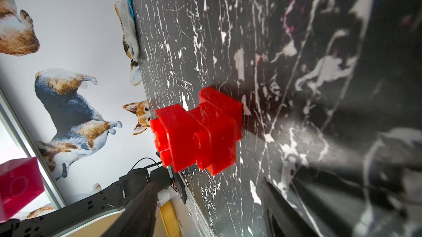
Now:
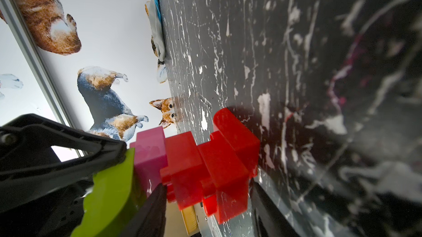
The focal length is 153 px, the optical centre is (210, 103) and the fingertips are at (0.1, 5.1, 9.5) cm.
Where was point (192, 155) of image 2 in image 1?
[184, 117]
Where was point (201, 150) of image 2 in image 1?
[191, 114]
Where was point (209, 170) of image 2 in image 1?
[201, 123]
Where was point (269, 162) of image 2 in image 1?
[246, 111]
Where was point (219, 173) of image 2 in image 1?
[210, 123]
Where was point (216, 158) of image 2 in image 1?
[206, 114]
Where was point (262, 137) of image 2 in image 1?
[239, 91]
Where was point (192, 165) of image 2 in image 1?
[185, 123]
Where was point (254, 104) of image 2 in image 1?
[231, 63]
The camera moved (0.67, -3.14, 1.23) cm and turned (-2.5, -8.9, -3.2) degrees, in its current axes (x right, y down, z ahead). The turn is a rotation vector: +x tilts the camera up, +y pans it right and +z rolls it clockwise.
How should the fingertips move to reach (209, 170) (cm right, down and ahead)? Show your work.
Match in image 1: (201, 123)
Lens distortion: small
Without the rotation = (201, 123) rotated by (2.5, 8.9, 3.2) degrees = (224, 116)
Shift in y = 116 - 170 = -54 px
Pixels from centre = 116 - 103 = 13 px
Depth = (focal length × move down - pixels from centre × move ahead) / shift = (153 × (-3.14) - 13 × 1.23) / (-54) = (-480.42 - 15.99) / (-54) = -496.41 / (-54) = 9.2 cm
Right of the camera ≈ 0.0 cm
Down from the camera ≈ 3.8 cm
Offset = (right, down, depth) - fingertips = (0.0, 3.8, 9.2) - (0.1, 5.1, 9.5) = (-0.1, -1.3, -0.3) cm
Between the fingers? maybe
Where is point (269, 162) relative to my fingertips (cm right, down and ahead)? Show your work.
Match in image 1: (246, 111)
Lens distortion: small
Without the rotation = (246, 111) rotated by (2.5, 8.9, 3.2) degrees = (272, 107)
Shift in y = 107 - 162 = -55 px
Pixels from centre = 107 - 103 = 4 px
Depth = (focal length × move down - pixels from centre × move ahead) / shift = (153 × (-3.14) - 4 × 1.23) / (-55) = (-480.42 - 4.92) / (-55) = -485.34 / (-55) = 8.8 cm
Right of the camera ≈ 3.4 cm
Down from the camera ≈ 3.2 cm
Offset = (right, down, depth) - fingertips = (3.4, 3.2, 8.8) - (0.1, 5.1, 9.5) = (3.3, -1.9, -0.7) cm
Between the fingers? no
